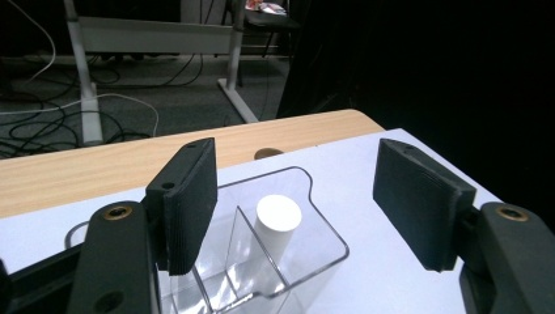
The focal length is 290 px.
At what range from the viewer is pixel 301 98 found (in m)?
1.378

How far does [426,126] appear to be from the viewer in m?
0.941

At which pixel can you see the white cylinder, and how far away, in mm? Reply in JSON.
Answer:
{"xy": [278, 219], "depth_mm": 161}

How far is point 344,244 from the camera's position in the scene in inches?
6.34

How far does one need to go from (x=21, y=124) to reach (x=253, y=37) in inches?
63.83

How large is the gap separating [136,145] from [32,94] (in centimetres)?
149.5

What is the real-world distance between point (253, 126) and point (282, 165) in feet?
0.365

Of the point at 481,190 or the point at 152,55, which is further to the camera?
the point at 152,55

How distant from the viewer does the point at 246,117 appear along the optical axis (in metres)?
1.557

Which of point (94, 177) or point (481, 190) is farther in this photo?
point (481, 190)

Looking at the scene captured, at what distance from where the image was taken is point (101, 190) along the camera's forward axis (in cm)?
28.3

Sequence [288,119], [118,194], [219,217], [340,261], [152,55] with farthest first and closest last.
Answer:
[152,55] > [288,119] > [118,194] > [219,217] > [340,261]

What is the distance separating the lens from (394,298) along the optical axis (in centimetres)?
24.0

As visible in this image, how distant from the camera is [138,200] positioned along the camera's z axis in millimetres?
257

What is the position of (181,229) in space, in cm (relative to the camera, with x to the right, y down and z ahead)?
(-2.5, 1.9, 7.3)

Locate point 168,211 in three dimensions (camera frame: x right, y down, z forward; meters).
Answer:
(-0.027, 0.013, 0.071)

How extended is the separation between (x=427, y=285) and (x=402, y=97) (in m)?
0.889

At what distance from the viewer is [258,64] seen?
2.219 m

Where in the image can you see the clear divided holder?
(321, 257)
